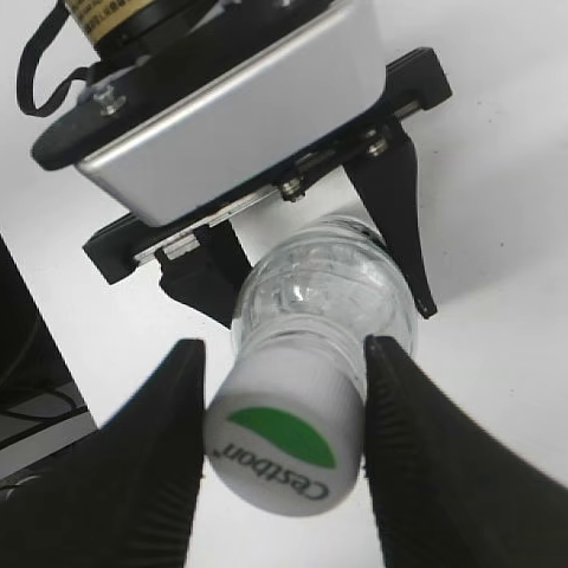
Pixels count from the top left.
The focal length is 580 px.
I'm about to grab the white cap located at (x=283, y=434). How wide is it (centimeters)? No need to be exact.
around 3 cm
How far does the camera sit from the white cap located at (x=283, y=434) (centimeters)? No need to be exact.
around 11 cm
